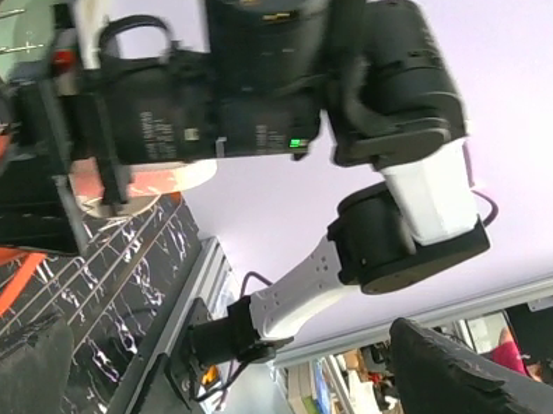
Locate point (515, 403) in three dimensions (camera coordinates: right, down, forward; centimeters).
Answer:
(3.8, 3.1, 8.7)

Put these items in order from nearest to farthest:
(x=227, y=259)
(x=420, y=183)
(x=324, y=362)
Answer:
(x=420, y=183), (x=227, y=259), (x=324, y=362)

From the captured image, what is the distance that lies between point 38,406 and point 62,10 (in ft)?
0.81

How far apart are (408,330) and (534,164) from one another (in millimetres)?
923

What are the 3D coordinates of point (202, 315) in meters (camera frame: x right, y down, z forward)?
(-0.116, 0.169, 0.835)

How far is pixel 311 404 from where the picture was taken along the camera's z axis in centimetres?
110.9

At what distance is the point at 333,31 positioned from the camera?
0.25m

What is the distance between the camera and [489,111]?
927 mm

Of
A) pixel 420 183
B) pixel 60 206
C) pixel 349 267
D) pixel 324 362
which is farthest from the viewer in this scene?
pixel 324 362

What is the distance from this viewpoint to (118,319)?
62.3 centimetres

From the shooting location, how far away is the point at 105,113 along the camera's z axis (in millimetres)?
271

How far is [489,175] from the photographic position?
38.22 inches

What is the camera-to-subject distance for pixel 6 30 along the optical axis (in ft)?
1.68

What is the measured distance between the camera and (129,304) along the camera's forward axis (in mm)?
661

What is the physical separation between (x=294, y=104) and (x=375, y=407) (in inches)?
60.98

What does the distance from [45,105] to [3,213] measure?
8.0 cm

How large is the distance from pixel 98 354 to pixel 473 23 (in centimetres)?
72.8

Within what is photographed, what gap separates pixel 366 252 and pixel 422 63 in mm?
252

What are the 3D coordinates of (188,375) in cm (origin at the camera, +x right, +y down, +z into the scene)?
(-12.0, 22.9, 71.8)

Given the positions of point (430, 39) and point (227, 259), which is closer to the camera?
point (430, 39)

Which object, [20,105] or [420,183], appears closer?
[20,105]

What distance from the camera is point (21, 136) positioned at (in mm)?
251

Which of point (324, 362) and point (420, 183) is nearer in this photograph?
point (420, 183)
